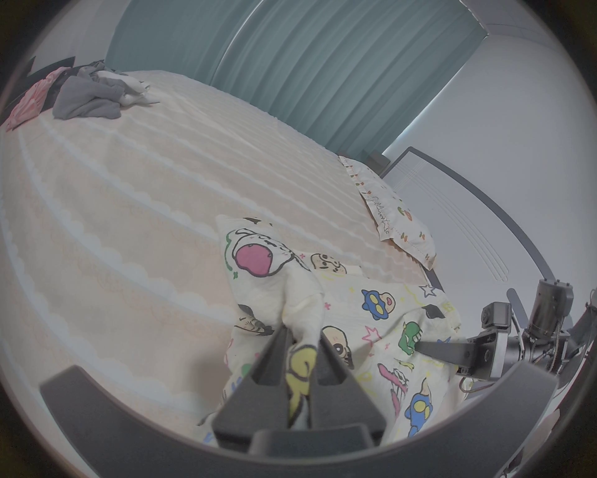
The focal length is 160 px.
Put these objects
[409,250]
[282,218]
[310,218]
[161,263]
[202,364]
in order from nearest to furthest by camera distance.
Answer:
[202,364] < [161,263] < [282,218] < [310,218] < [409,250]

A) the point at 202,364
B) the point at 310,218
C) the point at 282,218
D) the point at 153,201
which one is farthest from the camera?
the point at 310,218

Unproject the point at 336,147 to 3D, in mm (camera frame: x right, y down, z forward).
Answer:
(383, -890, 1407)

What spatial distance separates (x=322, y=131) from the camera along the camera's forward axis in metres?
1.251

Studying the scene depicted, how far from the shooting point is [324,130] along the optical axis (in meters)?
1.245

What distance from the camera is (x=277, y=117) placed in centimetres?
116.0

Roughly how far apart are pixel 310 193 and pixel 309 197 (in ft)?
0.071

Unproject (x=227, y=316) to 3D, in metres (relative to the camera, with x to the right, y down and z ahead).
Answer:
(-0.061, 0.067, 0.125)

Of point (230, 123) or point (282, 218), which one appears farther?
point (230, 123)

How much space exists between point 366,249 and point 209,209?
0.327m

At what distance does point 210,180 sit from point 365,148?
1.653m

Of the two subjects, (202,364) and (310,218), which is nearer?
(202,364)

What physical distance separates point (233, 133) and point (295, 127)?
110.9 cm

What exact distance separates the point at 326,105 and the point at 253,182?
133.7 centimetres

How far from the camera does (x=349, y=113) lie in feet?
3.679

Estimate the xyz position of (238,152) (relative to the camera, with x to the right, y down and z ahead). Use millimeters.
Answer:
(-129, -191, 318)

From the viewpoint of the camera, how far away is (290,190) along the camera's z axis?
1.082ft

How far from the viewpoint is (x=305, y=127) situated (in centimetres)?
122.1

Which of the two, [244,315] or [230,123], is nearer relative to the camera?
[244,315]

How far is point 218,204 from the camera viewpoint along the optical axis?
19.6 centimetres

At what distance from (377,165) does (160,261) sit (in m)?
1.565

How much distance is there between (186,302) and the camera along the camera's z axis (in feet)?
0.367

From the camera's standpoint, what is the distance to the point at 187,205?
16.7 centimetres
